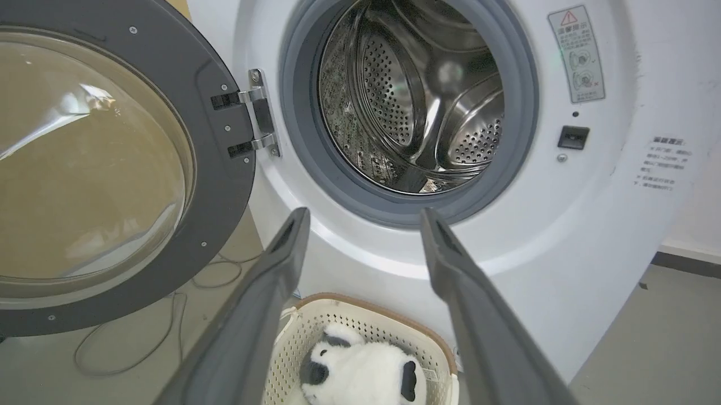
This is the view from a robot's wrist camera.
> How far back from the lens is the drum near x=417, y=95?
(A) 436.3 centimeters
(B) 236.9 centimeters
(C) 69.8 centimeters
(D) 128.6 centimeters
C
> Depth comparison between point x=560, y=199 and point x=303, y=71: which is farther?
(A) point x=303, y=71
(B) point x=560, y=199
A
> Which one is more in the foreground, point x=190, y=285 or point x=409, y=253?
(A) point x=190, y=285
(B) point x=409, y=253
B
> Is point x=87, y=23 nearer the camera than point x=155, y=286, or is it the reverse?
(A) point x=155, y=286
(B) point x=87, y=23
B
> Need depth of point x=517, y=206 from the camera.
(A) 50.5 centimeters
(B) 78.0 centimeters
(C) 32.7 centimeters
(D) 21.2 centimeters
C
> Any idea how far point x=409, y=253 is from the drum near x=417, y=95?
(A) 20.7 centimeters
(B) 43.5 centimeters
B
